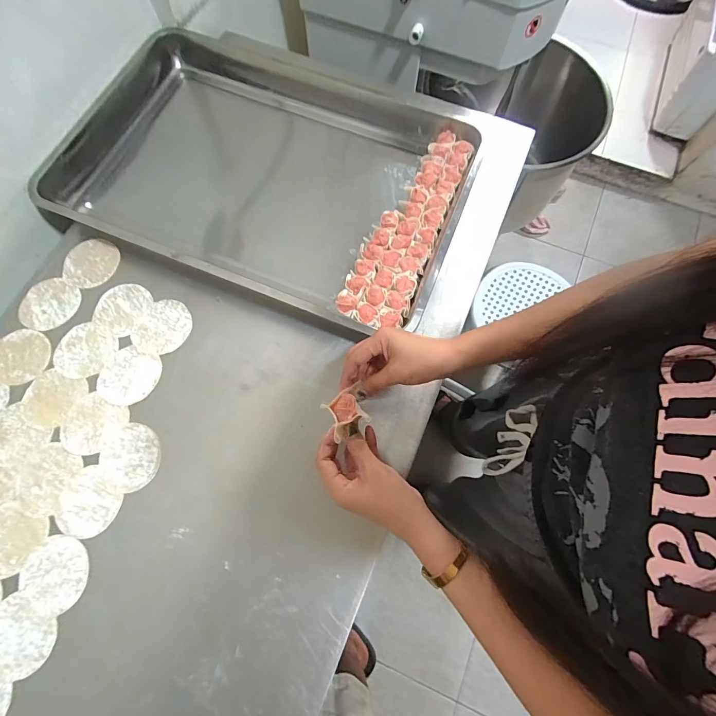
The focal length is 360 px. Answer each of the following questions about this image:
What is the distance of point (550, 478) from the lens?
305 millimetres

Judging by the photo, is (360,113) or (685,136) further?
(685,136)

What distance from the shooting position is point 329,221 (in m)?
0.573

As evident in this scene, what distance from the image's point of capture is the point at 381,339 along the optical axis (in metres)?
0.372

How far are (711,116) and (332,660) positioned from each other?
1.972 m

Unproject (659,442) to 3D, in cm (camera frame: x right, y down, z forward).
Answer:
(14.2, 4.0, 17.1)

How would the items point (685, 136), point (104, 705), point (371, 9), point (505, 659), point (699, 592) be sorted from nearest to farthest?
point (699, 592) → point (505, 659) → point (104, 705) → point (371, 9) → point (685, 136)

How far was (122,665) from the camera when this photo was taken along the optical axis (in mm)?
389

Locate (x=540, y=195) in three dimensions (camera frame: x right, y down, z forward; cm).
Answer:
(46.5, -41.5, 92.5)

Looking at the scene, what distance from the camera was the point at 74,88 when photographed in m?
0.532

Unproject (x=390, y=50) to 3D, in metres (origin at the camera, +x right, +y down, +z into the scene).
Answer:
(0.067, -0.642, 0.758)

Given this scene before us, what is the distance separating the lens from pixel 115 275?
52.7 centimetres

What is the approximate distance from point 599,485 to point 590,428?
0.297 feet

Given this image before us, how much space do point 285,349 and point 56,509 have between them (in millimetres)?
331

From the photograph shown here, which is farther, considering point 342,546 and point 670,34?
point 670,34

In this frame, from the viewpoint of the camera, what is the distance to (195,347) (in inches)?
19.59

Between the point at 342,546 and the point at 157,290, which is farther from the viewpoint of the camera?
the point at 157,290

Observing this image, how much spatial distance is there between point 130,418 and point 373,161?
529 millimetres

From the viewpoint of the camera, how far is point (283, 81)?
0.602 metres

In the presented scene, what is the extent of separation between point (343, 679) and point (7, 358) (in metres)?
0.820

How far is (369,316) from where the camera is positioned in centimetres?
48.0

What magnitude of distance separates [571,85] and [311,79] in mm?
755

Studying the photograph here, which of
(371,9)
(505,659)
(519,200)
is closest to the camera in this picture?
(505,659)
